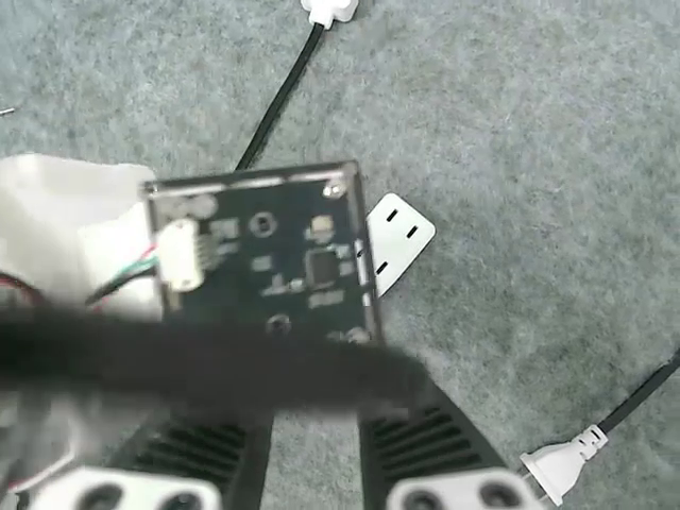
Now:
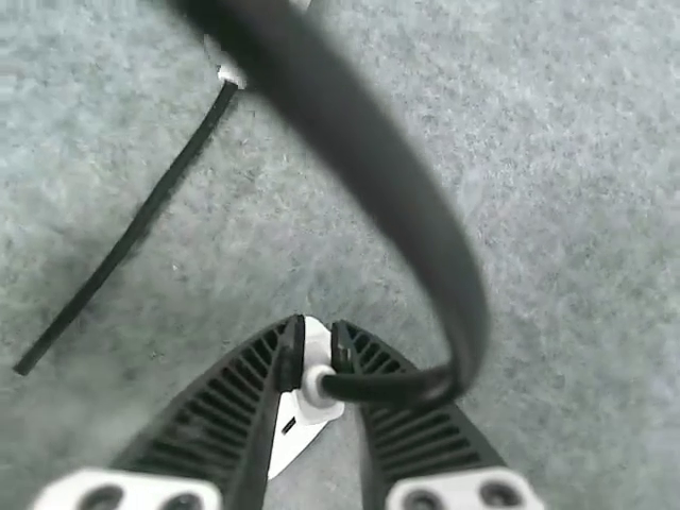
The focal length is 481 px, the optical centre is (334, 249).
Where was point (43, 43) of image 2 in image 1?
[173, 2]
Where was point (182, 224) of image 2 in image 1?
[290, 135]
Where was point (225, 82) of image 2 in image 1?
[315, 24]
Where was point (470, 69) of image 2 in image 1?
out of view
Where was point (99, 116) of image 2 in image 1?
[221, 57]
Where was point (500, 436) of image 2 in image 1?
[536, 280]
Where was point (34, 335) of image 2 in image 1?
hidden
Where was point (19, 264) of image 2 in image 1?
[178, 169]
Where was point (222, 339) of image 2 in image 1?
hidden
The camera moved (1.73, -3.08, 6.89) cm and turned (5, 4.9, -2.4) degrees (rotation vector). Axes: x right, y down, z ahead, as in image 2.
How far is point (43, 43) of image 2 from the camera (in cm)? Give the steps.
Same point in image 1: (173, 2)
Lens distortion: small
Corrected for the turn = (173, 2) rotated by (-5, -4.9, 2.4) degrees = (143, 39)
Shift in x = 143 - 43 = 100 px
Pixels from centre = 143 - 334 = -191 px
Depth = (focal length * move right - pixels from centre * move ahead) / shift = (481 * 1.73 - (-191) * 6.89) / 100 = (832.13 - (-1315.99)) / 100 = 2148.12 / 100 = 21.5 cm
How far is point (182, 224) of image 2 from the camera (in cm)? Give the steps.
Same point in image 1: (290, 135)
Lens distortion: small
Corrected for the turn = (290, 135) rotated by (-5, -4.9, 2.4) degrees = (253, 175)
Shift in x = 253 - 182 = 71 px
Pixels from centre = 253 - 334 = -81 px
Depth = (focal length * move right - pixels from centre * move ahead) / shift = (481 * 1.73 - (-81) * 6.89) / 71 = (832.13 - (-558.09)) / 71 = 1390.22 / 71 = 19.6 cm
